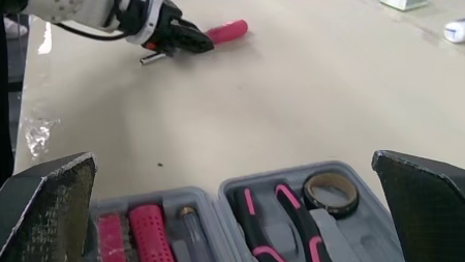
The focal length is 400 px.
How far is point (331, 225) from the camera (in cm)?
28.8
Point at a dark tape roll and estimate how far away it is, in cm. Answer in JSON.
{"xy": [323, 179], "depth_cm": 32.6}
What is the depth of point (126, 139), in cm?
38.8
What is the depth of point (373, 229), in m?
0.300
